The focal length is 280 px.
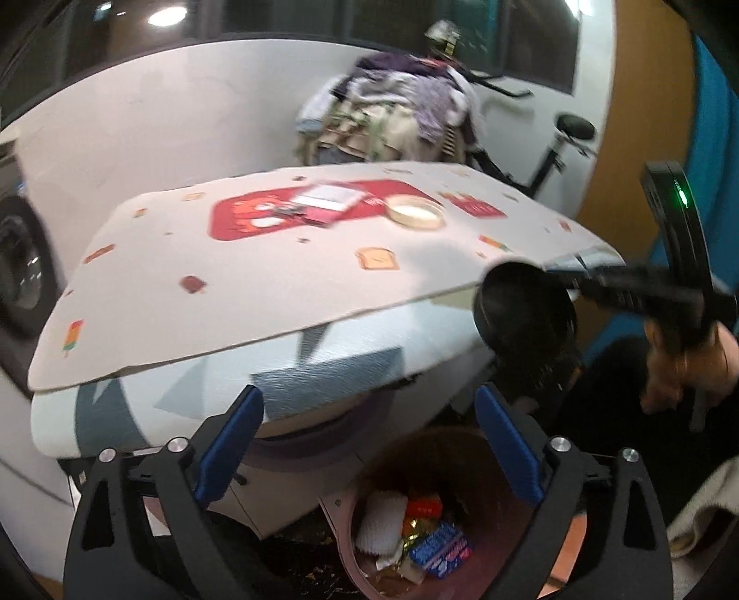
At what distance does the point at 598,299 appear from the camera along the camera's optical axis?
0.147 meters

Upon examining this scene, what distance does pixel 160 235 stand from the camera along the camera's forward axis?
0.331 m

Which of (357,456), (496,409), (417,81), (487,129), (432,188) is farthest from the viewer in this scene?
(487,129)

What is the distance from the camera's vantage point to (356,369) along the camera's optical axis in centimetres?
21.0

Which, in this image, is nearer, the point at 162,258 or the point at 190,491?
the point at 190,491

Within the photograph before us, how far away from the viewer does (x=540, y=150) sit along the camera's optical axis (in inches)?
45.23

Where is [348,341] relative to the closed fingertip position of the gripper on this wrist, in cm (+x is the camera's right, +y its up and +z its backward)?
(-1.5, 0.7, -9.5)

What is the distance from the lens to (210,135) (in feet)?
2.905

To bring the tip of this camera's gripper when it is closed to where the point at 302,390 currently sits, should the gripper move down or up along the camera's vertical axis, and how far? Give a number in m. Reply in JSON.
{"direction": "down", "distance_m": 0.025}

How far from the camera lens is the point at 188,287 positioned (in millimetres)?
252

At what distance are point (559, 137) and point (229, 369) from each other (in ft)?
4.594

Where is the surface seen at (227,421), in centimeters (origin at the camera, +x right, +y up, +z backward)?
(-4.6, -3.8, -8.1)

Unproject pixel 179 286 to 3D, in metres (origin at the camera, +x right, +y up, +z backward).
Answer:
(-0.197, 0.021, -0.251)

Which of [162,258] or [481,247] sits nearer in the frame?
[162,258]

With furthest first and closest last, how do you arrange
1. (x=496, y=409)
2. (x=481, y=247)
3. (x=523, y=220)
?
(x=523, y=220)
(x=481, y=247)
(x=496, y=409)

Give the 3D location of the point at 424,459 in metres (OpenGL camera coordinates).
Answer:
(0.084, -0.226, -0.371)

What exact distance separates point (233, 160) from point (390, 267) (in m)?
1.115

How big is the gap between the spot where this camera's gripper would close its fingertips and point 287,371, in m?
0.091

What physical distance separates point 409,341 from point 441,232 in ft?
0.693

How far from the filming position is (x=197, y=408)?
16.7cm

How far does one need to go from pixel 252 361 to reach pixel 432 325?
0.505ft

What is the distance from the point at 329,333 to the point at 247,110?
1.198 m

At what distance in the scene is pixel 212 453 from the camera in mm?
66

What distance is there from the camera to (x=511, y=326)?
211mm

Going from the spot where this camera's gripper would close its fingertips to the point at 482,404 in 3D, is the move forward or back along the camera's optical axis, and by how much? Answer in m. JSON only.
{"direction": "back", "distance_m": 0.030}

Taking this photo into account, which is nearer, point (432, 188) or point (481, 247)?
point (481, 247)

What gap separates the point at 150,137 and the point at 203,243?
3.090ft
